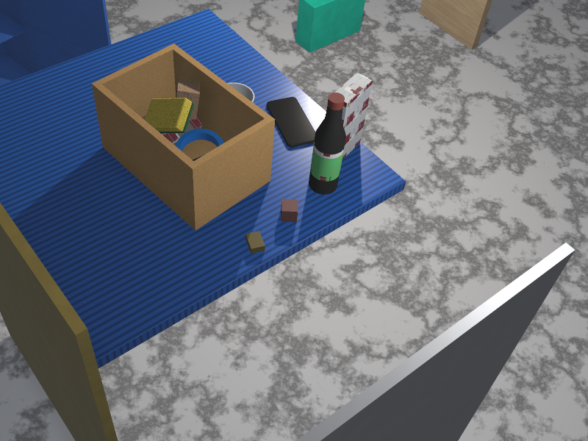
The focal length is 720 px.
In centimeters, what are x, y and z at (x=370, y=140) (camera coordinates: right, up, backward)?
(30.8, 32.6, -292.6)

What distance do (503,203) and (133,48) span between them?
1.60m

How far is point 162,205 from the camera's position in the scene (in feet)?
4.67

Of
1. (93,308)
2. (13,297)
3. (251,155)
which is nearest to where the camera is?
(93,308)

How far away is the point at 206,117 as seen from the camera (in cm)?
151.3

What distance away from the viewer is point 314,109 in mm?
1640

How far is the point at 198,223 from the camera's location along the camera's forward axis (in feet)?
4.53

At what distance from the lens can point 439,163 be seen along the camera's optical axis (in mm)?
2869

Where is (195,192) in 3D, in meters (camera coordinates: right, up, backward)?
(-0.179, 0.050, -1.309)

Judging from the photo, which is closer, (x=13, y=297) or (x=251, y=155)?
(x=251, y=155)

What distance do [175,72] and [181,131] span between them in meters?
0.20

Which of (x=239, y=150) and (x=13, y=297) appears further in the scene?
(x=13, y=297)

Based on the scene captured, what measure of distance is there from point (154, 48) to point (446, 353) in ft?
3.42

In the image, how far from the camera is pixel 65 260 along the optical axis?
1.32m

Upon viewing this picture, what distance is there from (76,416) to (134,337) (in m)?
0.56

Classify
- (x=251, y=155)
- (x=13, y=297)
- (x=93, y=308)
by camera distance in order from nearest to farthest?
(x=93, y=308) < (x=251, y=155) < (x=13, y=297)

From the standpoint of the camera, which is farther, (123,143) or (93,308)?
(123,143)

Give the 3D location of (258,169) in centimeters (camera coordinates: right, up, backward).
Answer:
(-7.0, 10.1, -142.4)

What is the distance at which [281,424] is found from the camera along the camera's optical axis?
2116mm

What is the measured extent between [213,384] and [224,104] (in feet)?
3.44

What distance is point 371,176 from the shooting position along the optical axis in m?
1.52

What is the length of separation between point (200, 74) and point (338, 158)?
32.5cm

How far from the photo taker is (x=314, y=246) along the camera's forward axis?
255.1 centimetres
